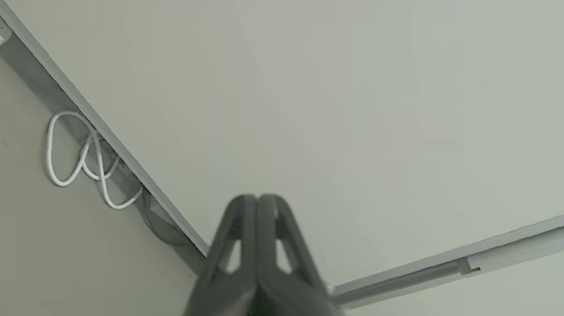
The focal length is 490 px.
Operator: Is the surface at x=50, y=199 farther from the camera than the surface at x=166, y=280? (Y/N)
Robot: N
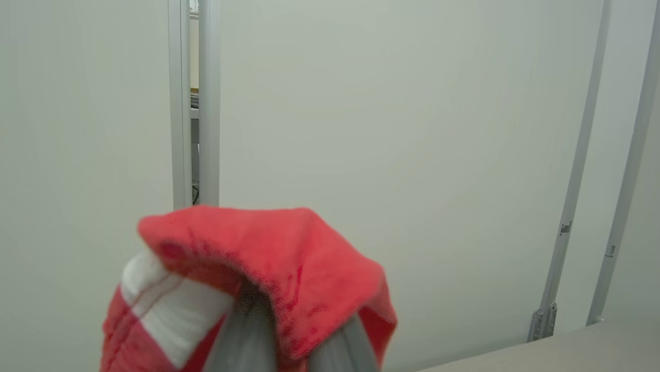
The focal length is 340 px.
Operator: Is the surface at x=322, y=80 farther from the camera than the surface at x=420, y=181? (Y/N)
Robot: N
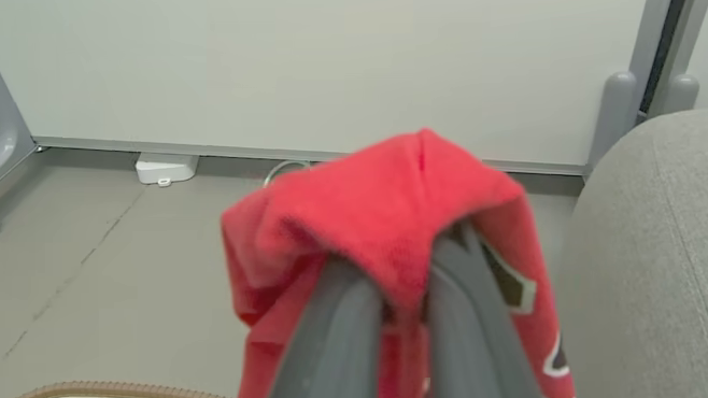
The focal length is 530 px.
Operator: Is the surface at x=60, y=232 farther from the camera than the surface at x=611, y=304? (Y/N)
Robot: Y
